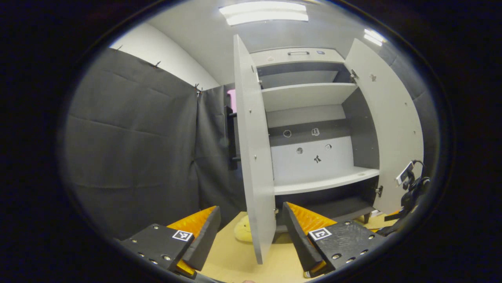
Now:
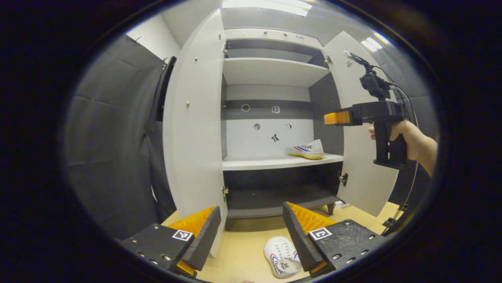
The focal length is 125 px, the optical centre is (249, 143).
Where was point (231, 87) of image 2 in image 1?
[270, 115]
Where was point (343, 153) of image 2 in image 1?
[379, 166]
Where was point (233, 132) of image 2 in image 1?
[278, 158]
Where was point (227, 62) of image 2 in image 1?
[264, 93]
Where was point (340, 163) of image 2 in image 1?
[377, 177]
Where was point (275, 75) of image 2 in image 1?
[310, 98]
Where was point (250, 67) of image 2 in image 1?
[286, 95]
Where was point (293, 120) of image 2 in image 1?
[333, 139]
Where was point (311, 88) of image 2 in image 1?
[343, 104]
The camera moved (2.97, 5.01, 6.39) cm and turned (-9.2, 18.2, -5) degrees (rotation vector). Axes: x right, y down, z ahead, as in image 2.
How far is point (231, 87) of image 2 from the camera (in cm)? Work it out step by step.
In image 1: (270, 115)
Lens distortion: too large to triangulate
Depth ≈ 67.0 cm
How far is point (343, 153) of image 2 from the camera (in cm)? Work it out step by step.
In image 1: (379, 166)
Lens distortion: too large to triangulate
Depth ≈ 42.0 cm
